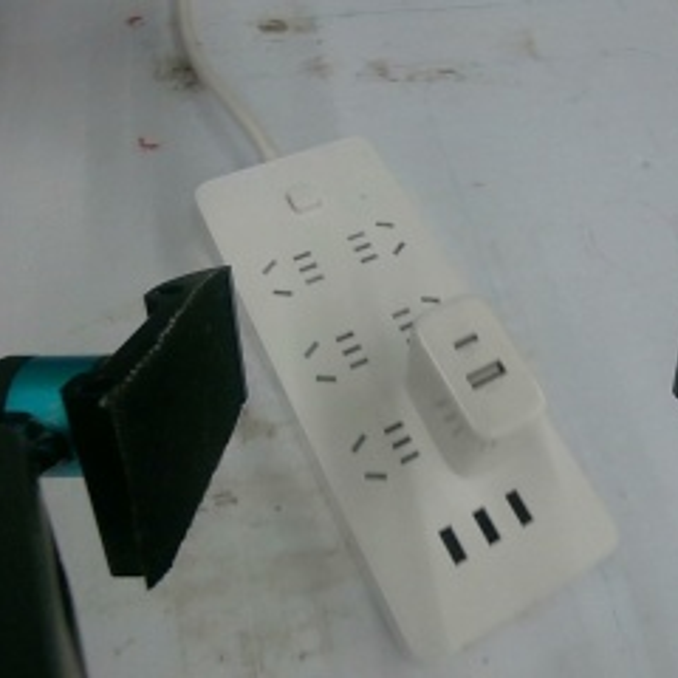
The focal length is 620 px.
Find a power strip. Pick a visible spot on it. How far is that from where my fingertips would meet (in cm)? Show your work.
Where the fingertips would meet: at (459, 385), depth ≈ 11.2 cm
Power strip: at (473, 515), depth ≈ 21.6 cm
Ahead = object depth − fingertip depth = 21.6 − 11.2 = 10.4 cm
Right of the fingertips ≈ 1.3 cm
Down from the fingertips ≈ 5.4 cm
Straight-line distance = √(ahead² + right² + down²) = √(10.4² + 1.3² + 5.4²) = 11.8 cm
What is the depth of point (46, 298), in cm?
27.0
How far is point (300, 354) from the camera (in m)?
0.239
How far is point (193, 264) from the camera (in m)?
0.286
